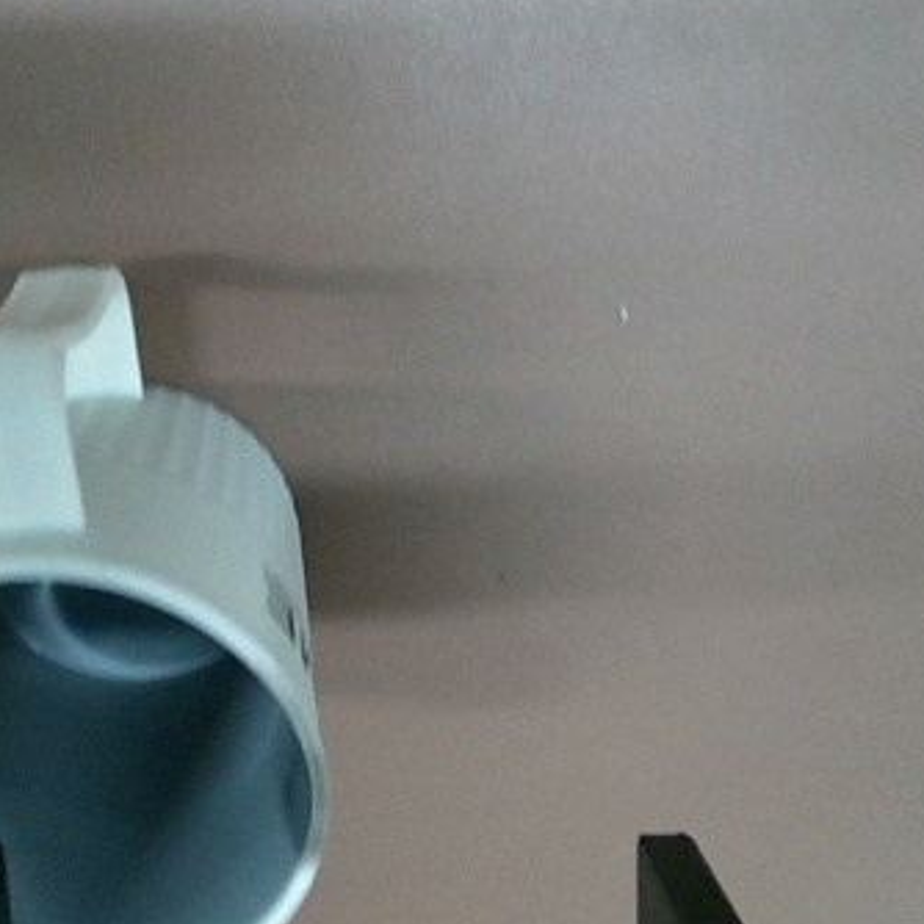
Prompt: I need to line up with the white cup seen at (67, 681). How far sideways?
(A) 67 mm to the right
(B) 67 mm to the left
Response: (B)

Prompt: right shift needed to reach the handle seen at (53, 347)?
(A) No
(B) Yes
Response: (A)

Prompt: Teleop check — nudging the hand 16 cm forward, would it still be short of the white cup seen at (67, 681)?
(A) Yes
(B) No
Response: (B)

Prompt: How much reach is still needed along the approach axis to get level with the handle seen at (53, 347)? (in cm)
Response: 1.1 cm

